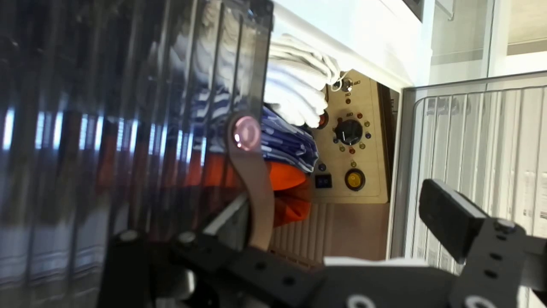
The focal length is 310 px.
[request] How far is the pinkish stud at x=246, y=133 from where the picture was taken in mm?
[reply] 150 millimeters.
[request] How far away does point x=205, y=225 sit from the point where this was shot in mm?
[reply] 121 millimeters.
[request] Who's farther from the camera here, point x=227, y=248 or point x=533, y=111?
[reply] Point x=533, y=111.
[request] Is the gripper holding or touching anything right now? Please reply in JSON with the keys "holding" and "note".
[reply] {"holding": null, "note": "no clearly held object can be made out"}
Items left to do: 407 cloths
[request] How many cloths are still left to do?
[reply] There are 407 cloths left to do.
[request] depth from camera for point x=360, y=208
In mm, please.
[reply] 346 millimeters.
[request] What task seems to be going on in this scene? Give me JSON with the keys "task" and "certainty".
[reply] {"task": "possibly handling or sorting folded cloths", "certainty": "low"}
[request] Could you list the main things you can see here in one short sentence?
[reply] I can see a clear ribbed panel, folded white, blue and orange cloths, a tan panel with knobs, and black gripper parts.
